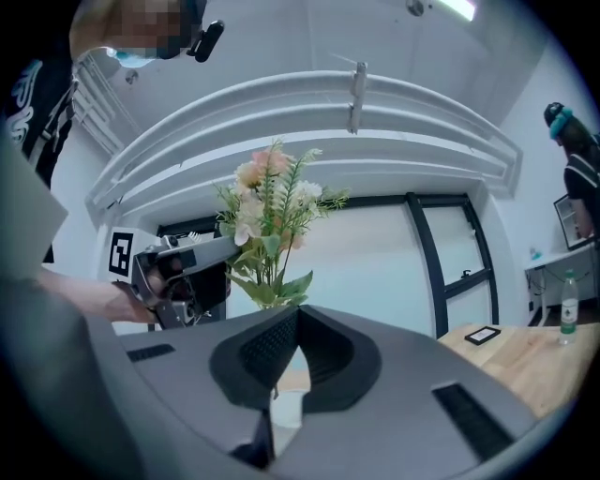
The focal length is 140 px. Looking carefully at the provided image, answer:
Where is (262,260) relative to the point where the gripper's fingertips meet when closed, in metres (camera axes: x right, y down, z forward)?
(-0.036, -0.026, 0.052)

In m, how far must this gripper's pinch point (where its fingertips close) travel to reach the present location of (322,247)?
0.98

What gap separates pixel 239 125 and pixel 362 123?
2.416ft

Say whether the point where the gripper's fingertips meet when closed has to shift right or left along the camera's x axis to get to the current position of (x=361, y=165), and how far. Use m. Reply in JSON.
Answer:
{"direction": "right", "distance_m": 0.435}

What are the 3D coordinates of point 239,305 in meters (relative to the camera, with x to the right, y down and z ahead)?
(-0.458, 0.522, 0.967)

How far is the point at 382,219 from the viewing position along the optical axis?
1097 millimetres

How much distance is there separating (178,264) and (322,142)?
1.04 metres

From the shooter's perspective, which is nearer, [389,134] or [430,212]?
[389,134]

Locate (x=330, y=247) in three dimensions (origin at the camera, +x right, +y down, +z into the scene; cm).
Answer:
(23.5, 7.9, 106.4)

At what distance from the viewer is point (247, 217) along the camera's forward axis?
0.15 metres

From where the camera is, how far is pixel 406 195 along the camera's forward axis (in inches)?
42.31

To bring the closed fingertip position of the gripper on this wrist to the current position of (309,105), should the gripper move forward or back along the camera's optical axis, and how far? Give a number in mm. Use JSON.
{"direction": "forward", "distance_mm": 520}

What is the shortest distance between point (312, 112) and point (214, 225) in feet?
3.74

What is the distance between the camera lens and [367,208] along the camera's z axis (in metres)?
1.14

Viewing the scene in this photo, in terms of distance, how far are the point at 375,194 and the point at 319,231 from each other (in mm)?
577

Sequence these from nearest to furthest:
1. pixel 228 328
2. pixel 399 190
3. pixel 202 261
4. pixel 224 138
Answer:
pixel 228 328 < pixel 202 261 < pixel 224 138 < pixel 399 190

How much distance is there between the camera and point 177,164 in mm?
791

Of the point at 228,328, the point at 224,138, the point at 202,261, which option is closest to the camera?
the point at 228,328

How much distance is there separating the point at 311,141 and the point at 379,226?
839 millimetres

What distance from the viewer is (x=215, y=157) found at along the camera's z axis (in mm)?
877

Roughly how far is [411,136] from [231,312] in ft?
6.45

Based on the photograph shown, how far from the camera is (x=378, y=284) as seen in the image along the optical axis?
0.94 meters

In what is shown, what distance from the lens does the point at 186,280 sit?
0.554ft

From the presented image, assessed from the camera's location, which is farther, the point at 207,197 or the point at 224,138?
the point at 207,197

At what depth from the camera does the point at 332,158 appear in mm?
941

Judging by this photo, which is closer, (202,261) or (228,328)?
(228,328)

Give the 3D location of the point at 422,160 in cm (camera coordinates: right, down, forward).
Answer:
(106.9, -66.3, 91.3)
